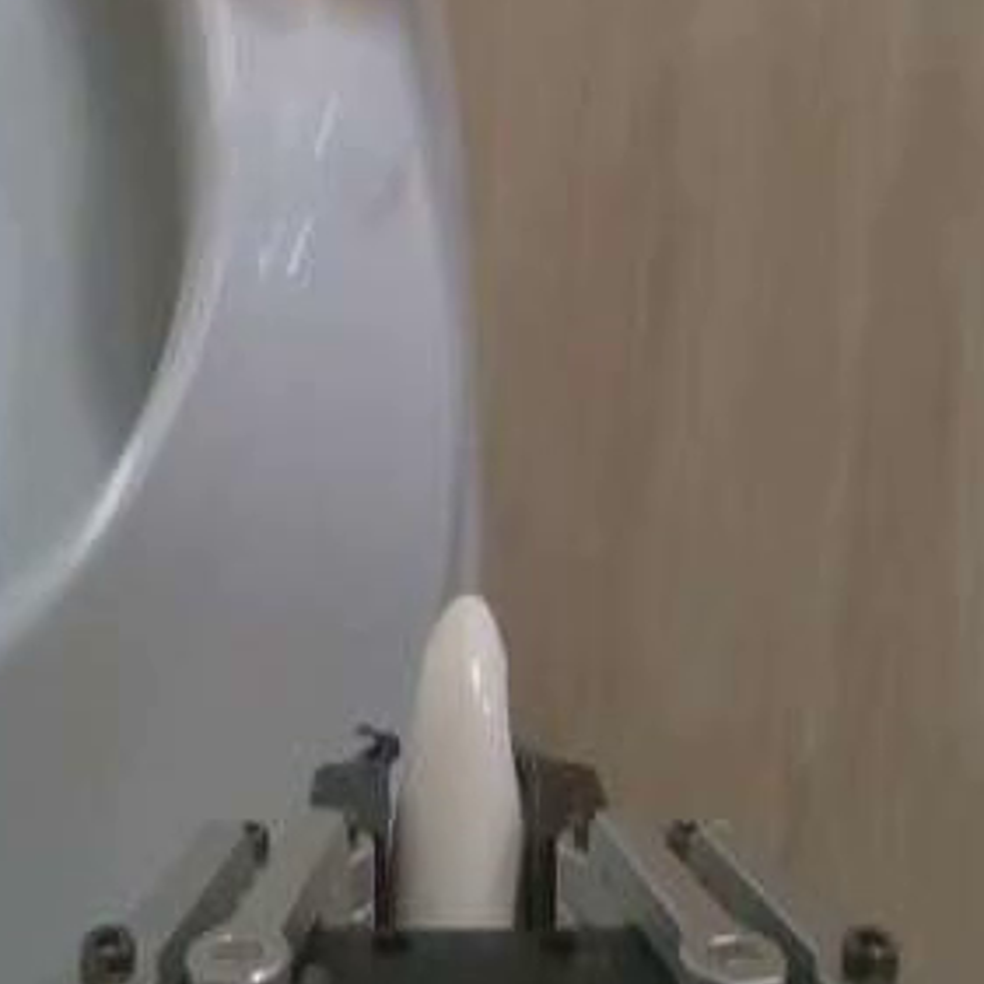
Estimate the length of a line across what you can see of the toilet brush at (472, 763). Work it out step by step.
Physical span ~ 1.9 cm
Endpoints: (400, 763), (513, 763)
Span in pixels = 513 - 400 = 113 px
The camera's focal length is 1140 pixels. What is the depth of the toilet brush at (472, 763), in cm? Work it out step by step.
Depth = focal length * physical span / span in pixels = 1140 * 1.9 / 113 = 19.2 cm
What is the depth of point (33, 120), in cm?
30.1
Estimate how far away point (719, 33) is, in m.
0.599
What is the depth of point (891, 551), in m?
0.513
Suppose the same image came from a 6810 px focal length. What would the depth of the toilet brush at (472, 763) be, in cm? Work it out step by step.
Depth = focal length * physical span / span in pixels = 6810 * 1.9 / 113 = 114.5 cm
